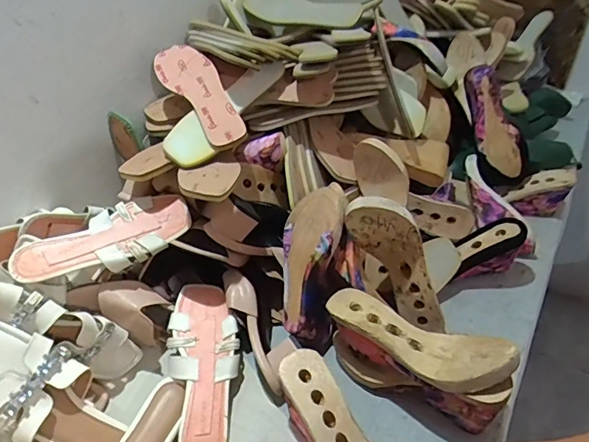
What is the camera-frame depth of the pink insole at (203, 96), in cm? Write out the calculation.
Opposite edges: (163, 50), (238, 142)
Real span across the line of sight ≈ 18.8 cm
Span in the image = sqrt((238 - 163)^2 + (142 - 50)^2) = 119 px
Focal length ≈ 450 px
Depth = focal length * real span / span in the image = 450 * 18.8 / 119 = 71.1 cm
